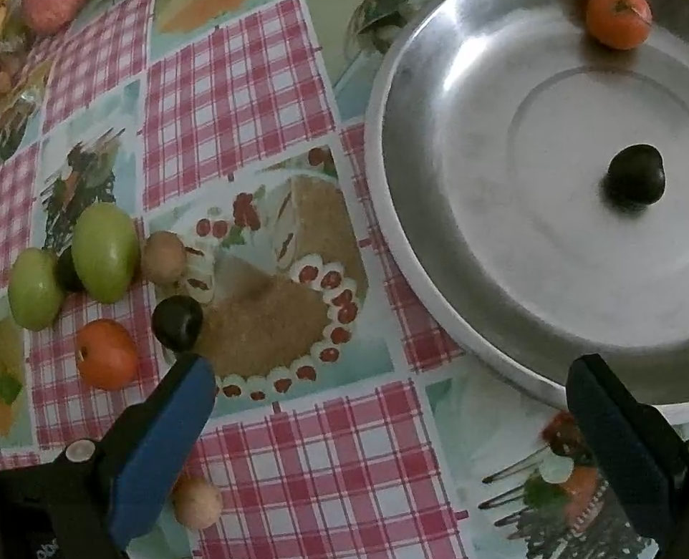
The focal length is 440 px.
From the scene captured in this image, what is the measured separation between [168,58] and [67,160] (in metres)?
0.110

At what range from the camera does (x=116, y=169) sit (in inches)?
10.19

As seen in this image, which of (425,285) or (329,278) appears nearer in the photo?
(425,285)

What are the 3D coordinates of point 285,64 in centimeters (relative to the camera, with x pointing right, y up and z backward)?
(-3.8, 12.6, -23.8)

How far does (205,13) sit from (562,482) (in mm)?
363

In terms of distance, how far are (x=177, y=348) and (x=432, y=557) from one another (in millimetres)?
147

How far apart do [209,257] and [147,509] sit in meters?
0.161

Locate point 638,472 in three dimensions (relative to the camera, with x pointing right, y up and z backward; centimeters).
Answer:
(5.4, -3.9, -6.4)

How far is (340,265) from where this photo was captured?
7.85 inches

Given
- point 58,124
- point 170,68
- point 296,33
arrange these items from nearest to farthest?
1. point 296,33
2. point 170,68
3. point 58,124

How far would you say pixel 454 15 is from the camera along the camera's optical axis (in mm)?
185

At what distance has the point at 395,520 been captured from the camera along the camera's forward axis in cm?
16.2

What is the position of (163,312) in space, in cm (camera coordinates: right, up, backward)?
(-8.7, -1.7, -20.0)

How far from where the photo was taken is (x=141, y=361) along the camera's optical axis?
217 millimetres

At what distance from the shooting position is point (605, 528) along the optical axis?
135 mm

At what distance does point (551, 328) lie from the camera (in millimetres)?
163

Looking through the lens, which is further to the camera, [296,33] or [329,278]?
[296,33]

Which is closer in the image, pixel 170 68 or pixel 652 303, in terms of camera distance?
pixel 652 303

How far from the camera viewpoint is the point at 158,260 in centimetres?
20.4

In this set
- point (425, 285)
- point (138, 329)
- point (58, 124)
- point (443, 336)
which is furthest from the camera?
point (58, 124)

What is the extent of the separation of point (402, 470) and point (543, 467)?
57 mm

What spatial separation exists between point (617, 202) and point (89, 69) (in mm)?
399

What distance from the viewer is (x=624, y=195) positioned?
161mm
